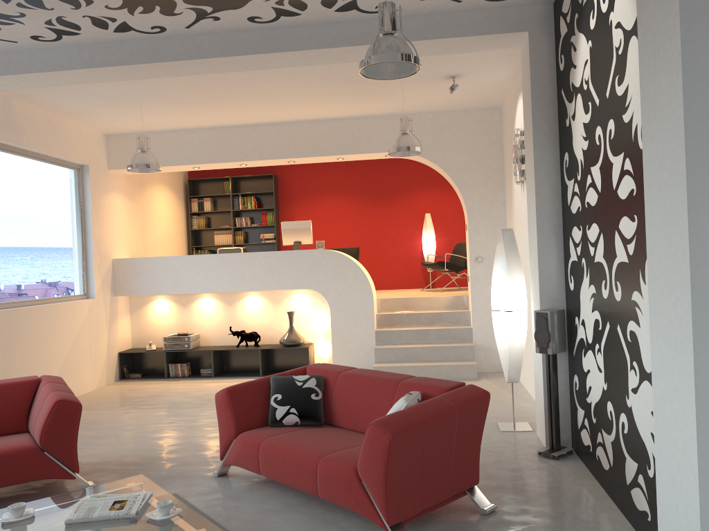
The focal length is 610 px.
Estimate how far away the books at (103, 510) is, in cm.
323.2
